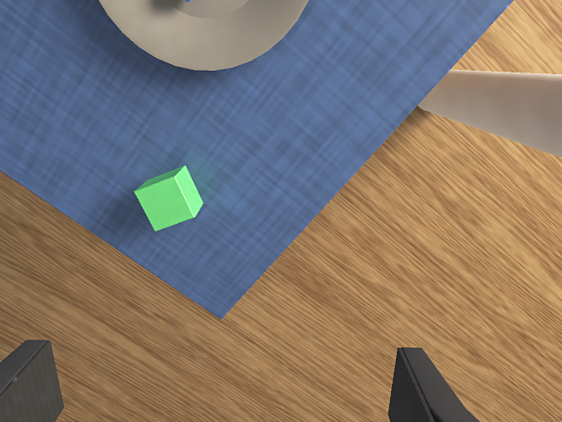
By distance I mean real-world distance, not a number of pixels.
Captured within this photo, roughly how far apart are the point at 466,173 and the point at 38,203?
106.8 centimetres

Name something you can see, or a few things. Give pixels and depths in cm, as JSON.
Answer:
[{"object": "cube", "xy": [169, 198], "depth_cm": 31.0}]

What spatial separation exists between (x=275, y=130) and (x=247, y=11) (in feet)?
0.285

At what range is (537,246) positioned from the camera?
1.049m

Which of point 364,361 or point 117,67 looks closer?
point 117,67

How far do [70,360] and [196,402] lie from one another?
1.320 feet

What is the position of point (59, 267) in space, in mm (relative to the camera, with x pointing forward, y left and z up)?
(1086, 602, -153)

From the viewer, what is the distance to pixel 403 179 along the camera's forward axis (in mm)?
992

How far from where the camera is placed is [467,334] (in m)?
1.143

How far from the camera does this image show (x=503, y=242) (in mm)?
1045

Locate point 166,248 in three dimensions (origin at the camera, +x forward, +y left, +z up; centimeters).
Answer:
(36.4, 10.4, -3.4)

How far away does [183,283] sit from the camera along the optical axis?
0.376 meters

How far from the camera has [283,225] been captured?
355 mm

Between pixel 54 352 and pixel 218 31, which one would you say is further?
pixel 54 352

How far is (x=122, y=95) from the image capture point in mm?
319

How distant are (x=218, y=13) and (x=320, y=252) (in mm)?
819

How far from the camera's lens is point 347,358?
1.177 m
